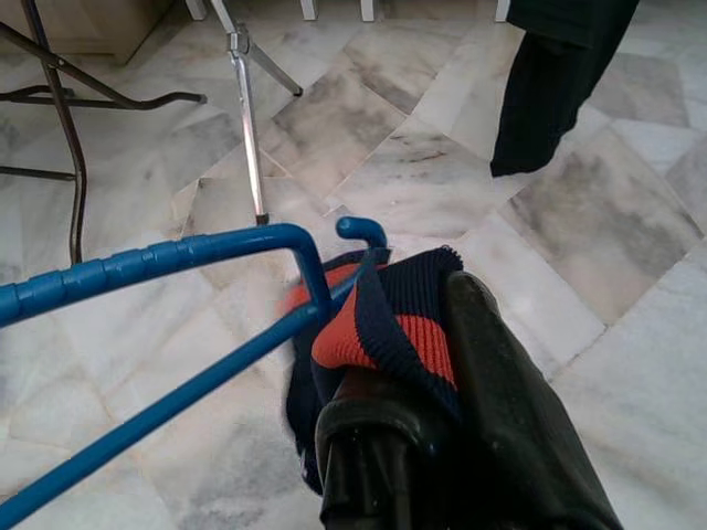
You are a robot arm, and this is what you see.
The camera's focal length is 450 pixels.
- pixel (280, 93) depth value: 125 centimetres
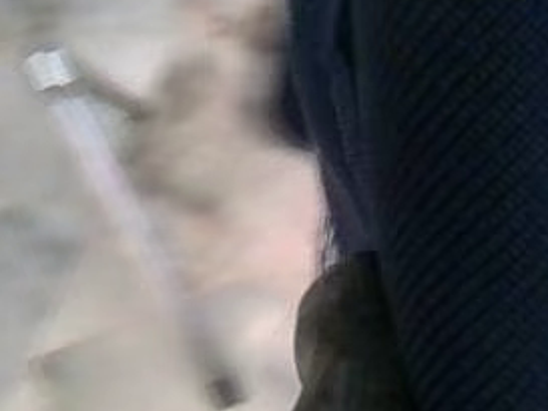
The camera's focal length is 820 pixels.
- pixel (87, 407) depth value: 90 centimetres
